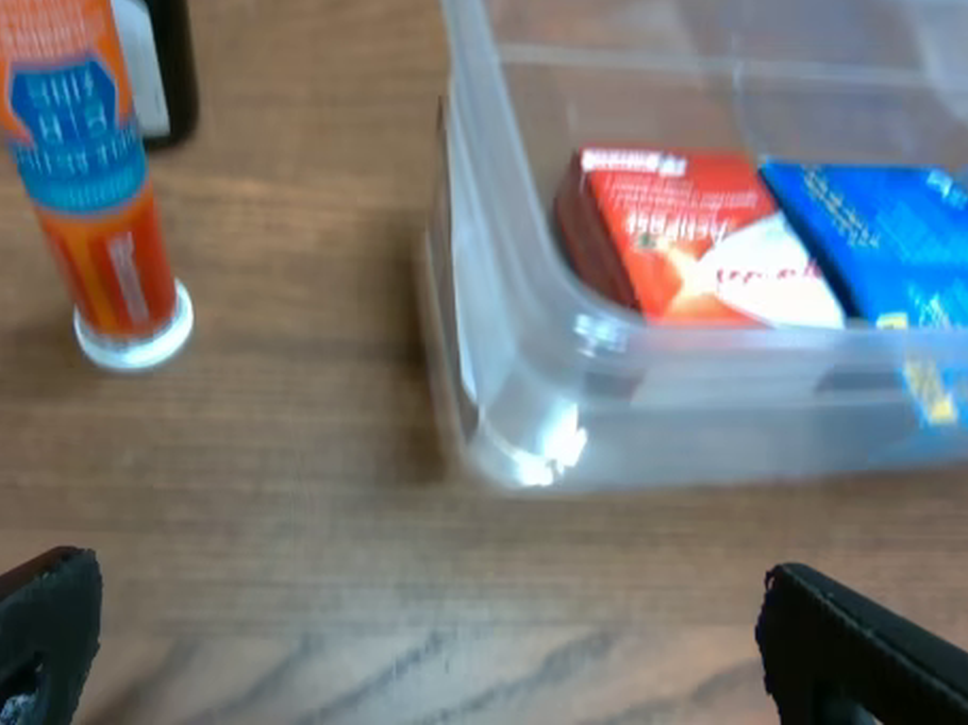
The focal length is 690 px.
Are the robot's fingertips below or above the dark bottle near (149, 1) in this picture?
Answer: below
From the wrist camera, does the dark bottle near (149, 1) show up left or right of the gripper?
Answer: left
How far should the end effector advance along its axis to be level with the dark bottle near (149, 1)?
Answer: 15.9 centimeters
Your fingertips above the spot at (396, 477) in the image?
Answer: no
